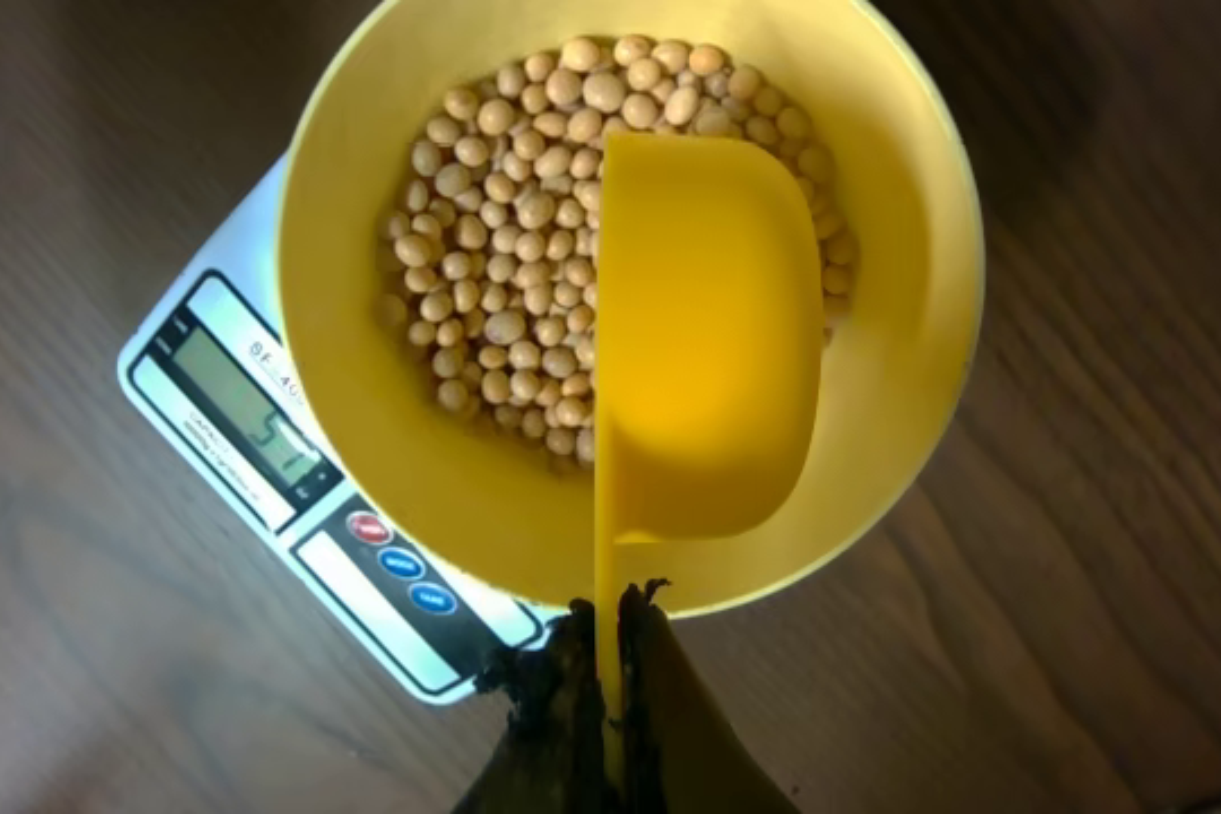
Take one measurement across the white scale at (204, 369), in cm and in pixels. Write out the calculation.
Actual size ≈ 15.5 cm
Opposite edges: (195, 259), (461, 698)
Apparent size = √((461 - 195)² + (698 - 259)²) = 513 px
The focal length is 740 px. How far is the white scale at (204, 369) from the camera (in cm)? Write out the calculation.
Depth = focal length × actual size / apparent size = 740 × 15.5 / 513 = 22.4 cm
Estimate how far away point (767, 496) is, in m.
0.098
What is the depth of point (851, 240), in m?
0.148
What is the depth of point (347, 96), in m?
0.122
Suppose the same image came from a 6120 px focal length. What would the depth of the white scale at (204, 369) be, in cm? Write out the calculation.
Depth = focal length × actual size / apparent size = 6120 × 15.5 / 513 = 184.9 cm
